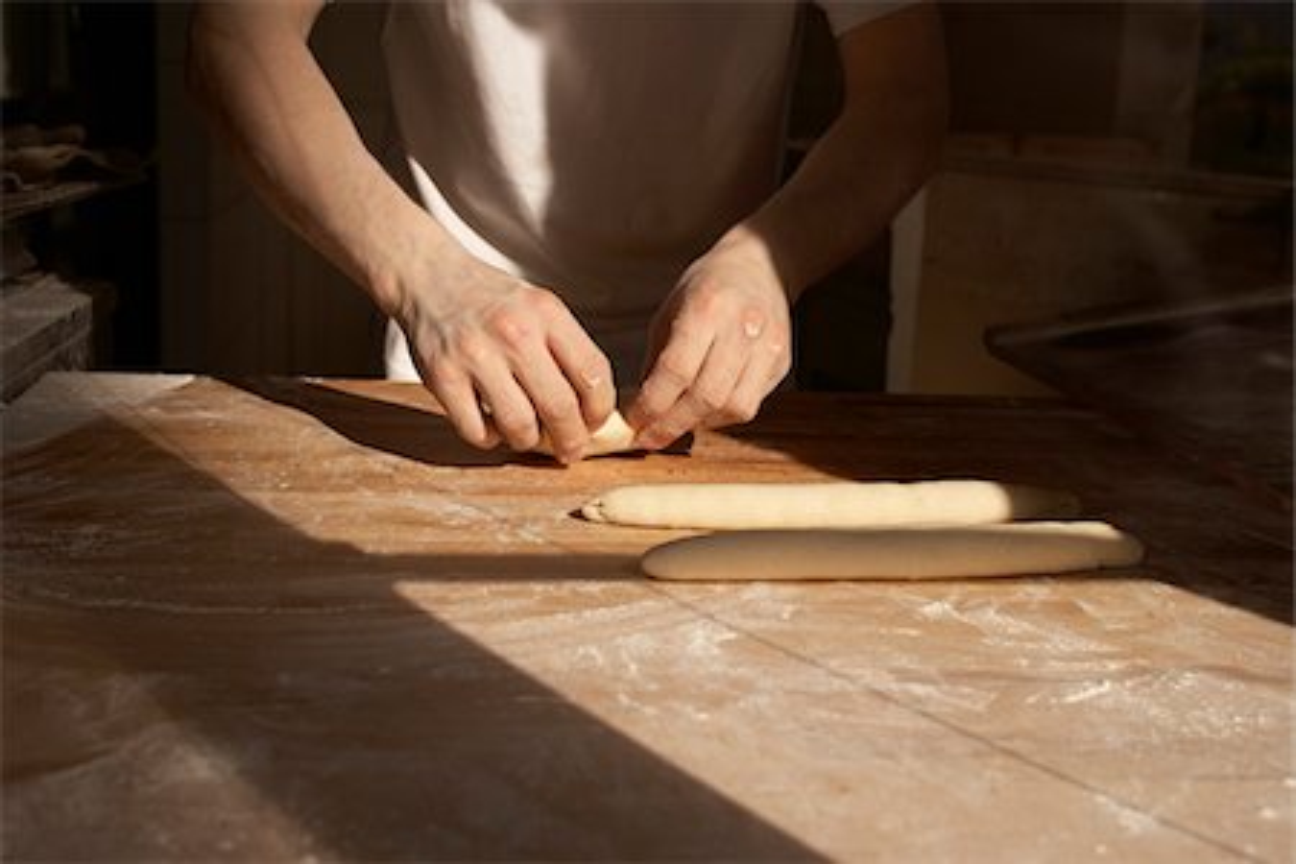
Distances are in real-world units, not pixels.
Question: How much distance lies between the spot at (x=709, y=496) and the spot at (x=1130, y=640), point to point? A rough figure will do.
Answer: ~0.3 meters.

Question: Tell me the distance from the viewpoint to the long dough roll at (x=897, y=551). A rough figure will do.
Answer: ~1.6 meters.

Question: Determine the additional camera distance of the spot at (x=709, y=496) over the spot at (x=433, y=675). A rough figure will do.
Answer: ~0.3 meters.

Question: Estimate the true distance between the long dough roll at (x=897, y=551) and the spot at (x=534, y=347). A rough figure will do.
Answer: ~0.3 meters.

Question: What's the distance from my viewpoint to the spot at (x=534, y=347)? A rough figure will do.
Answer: ~1.7 meters.

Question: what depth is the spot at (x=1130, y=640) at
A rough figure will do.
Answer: ~1.5 meters.

